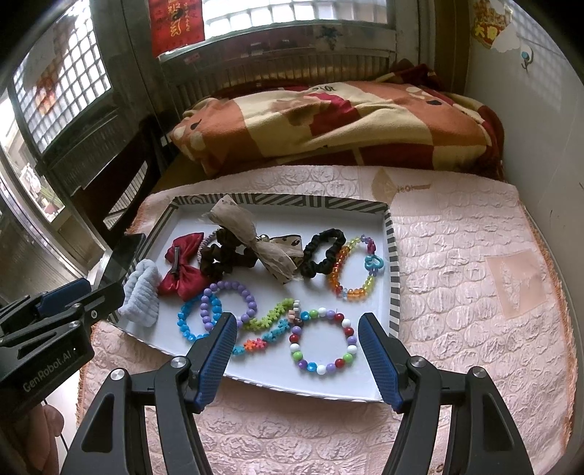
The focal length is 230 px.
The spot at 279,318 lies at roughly 9.0 in from the camera.
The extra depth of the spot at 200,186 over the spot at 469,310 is 5.9 in.
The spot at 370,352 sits 3.7 in from the camera.
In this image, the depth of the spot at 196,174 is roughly 17.0 in.
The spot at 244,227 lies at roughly 8.9 in from the camera.
